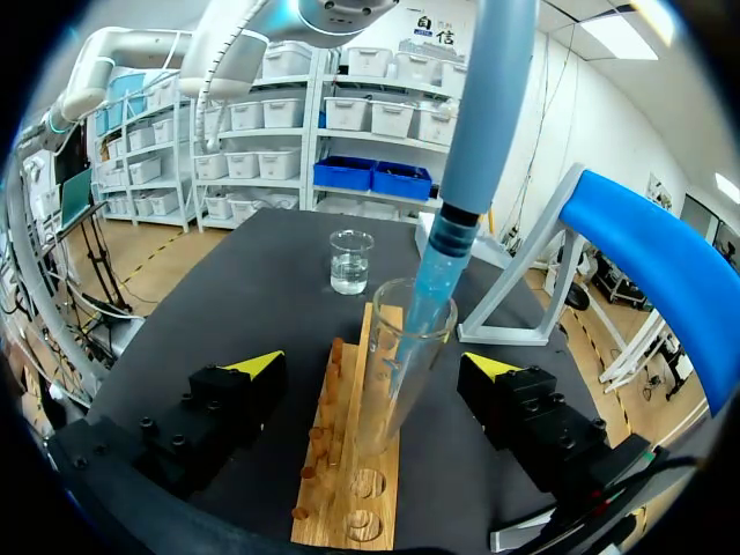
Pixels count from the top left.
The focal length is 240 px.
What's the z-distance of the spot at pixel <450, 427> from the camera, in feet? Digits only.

0.7

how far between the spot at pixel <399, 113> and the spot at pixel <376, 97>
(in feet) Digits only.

2.0

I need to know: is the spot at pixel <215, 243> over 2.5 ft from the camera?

Yes

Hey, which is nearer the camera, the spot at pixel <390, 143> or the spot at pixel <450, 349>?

spot at pixel <450, 349>

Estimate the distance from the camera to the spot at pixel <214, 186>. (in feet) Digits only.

6.7

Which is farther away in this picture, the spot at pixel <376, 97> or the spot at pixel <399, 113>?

spot at pixel <376, 97>

